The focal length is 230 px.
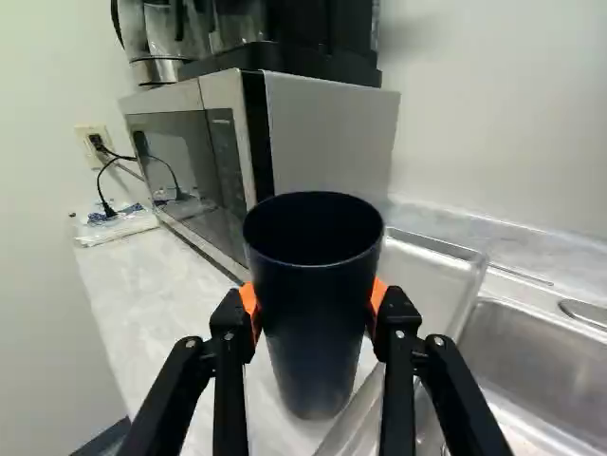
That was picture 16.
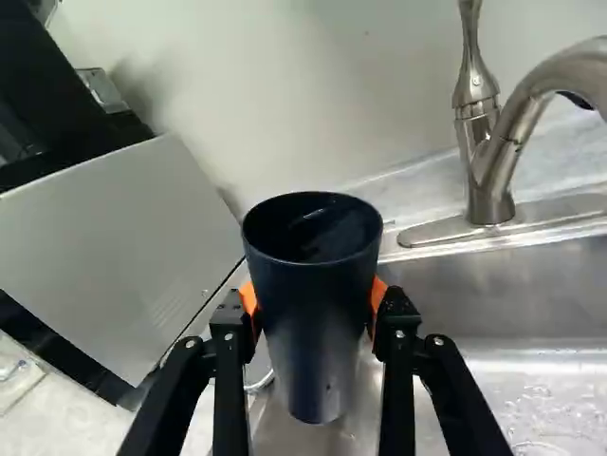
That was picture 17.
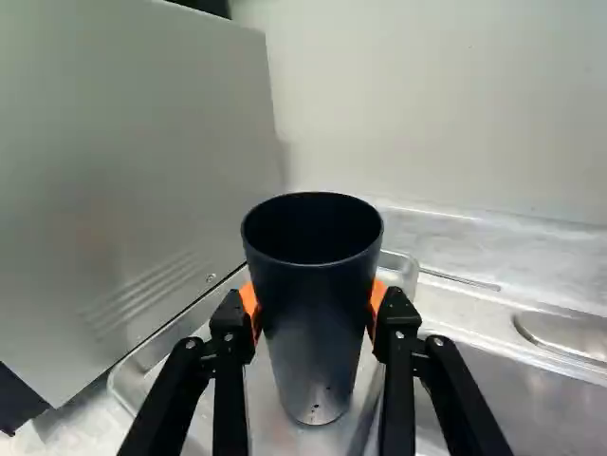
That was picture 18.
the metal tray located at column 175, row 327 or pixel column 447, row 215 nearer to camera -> The metal tray located at column 175, row 327 is closer to the camera.
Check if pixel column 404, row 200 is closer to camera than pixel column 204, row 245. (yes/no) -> no
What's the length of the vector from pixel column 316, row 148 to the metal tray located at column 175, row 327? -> Estimated: 329 millimeters.
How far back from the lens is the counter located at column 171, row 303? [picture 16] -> About 373 millimeters from the camera.
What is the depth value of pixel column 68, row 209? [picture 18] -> It's about 164 millimeters away.
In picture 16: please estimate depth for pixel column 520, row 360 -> The camera is 352 millimeters from pixel column 520, row 360.
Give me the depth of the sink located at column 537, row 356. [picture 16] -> The sink located at column 537, row 356 sits about 337 millimeters away.
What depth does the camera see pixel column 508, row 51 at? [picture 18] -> Approximately 239 millimeters.
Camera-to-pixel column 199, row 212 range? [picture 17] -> It's roughly 466 millimeters from the lens.
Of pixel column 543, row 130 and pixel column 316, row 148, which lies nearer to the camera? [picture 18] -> Pretty sure it's pixel column 543, row 130.
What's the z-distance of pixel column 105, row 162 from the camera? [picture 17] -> Its depth is about 343 millimeters.
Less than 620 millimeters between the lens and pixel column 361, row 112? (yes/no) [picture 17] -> yes
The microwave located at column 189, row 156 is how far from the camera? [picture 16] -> Around 364 millimeters.
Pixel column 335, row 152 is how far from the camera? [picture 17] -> It's roughly 437 millimeters from the lens.
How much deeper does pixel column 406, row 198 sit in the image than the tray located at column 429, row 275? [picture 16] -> About 113 millimeters.
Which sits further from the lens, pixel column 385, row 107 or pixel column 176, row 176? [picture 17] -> Pixel column 176, row 176 is further away.
